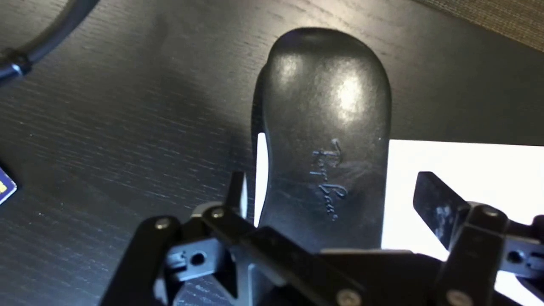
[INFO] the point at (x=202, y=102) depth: 211 millimetres.
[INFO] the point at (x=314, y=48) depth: 171 millimetres.
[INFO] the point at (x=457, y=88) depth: 219 millimetres.
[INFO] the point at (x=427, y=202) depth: 148 millimetres.
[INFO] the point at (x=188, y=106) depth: 211 millimetres.
